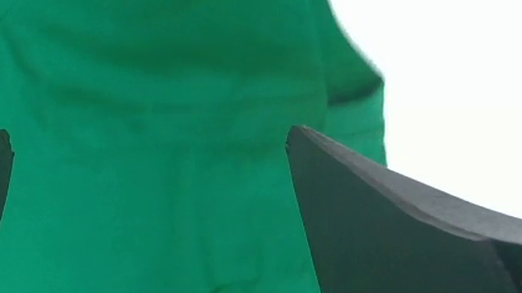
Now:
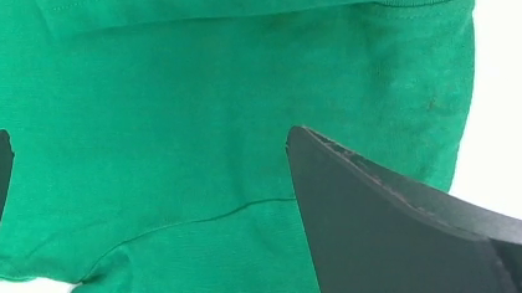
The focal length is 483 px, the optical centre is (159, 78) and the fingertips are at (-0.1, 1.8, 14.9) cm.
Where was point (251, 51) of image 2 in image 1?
[214, 167]
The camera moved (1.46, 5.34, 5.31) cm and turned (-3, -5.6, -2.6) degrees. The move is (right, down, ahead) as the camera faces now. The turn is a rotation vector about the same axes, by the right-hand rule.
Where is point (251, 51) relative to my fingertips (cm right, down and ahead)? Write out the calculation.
Same point in image 1: (214, 167)
Lens distortion: small
With the camera's turn undone = (214, 167) rotated by (3, 5.6, 2.6) degrees = (258, 146)
Parallax in y = 146 - 51 = 95 px
Pixels from centre = 146 - 78 = 68 px
Depth = (focal length * move down - pixels from centre * move ahead) / parallax = (483 * 5.34 - 68 * 5.31) / 95 = (2579.22 - 361.08) / 95 = 2218.14 / 95 = 23.3 cm
Right of the camera = (x - centre x) * depth / focal length = (251 - 159) * 23.3 / 483 = 4.4 cm
Down from the camera = (y - centre y) * depth / focal length = (51 - 78) * 23.3 / 483 = -1.3 cm
From the fingertips = (right, down, depth) - fingertips = (4.4, -1.3, 23.3) - (-0.1, 1.8, 14.9) = (4.5, -3.1, 8.4) cm
Would the fingertips close on that exact spot? no
